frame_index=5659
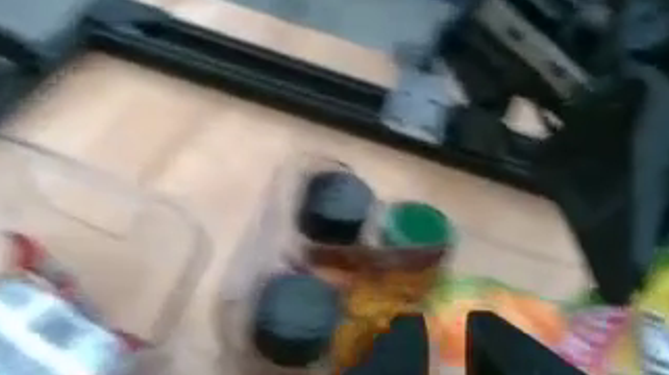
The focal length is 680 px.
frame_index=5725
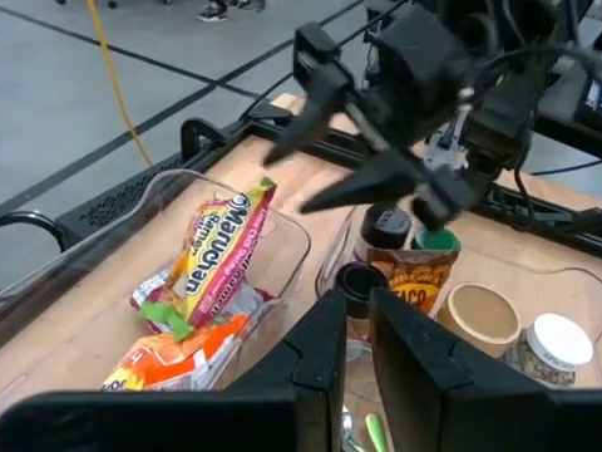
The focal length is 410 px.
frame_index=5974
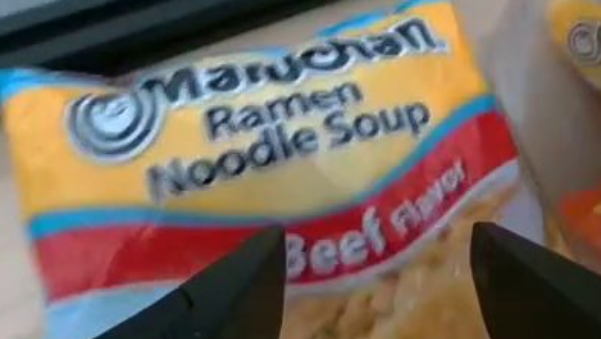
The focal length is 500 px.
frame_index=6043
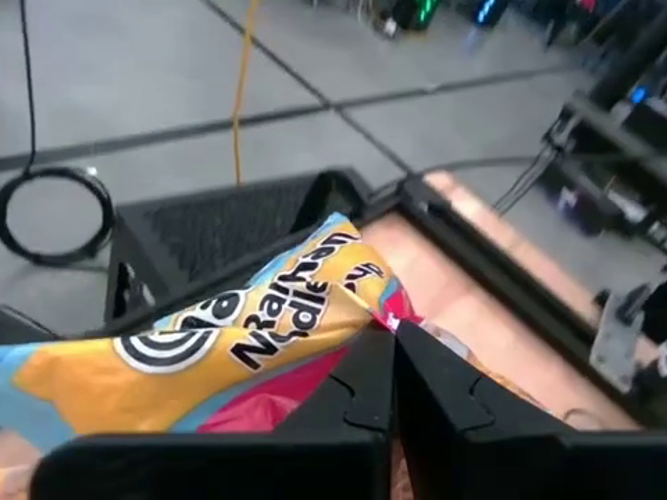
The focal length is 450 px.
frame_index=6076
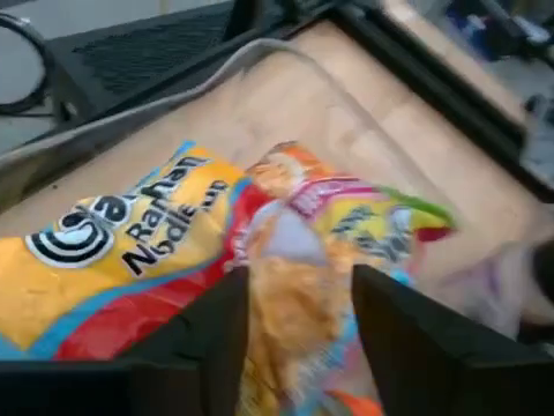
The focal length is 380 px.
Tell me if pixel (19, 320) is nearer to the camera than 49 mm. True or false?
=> False.
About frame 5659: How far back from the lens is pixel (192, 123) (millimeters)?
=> 579 mm.
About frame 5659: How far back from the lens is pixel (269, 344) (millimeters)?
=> 306 mm.
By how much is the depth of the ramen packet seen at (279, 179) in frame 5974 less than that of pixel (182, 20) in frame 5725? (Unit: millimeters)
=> 3270 mm.
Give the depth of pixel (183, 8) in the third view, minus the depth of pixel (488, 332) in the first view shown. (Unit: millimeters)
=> 73 mm.
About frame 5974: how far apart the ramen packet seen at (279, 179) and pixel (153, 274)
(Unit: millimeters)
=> 36 mm.
